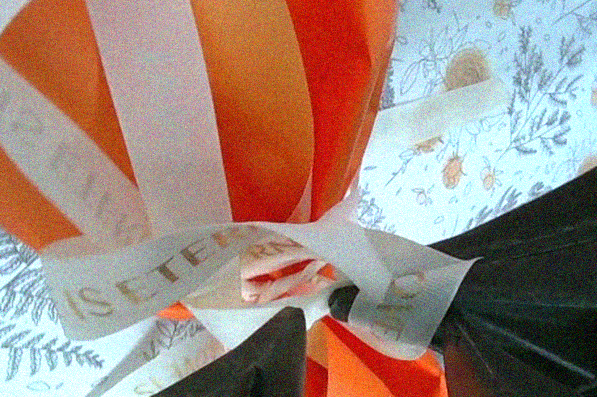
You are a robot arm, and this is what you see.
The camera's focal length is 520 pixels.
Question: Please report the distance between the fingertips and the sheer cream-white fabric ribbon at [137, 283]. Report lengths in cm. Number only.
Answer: 6.6

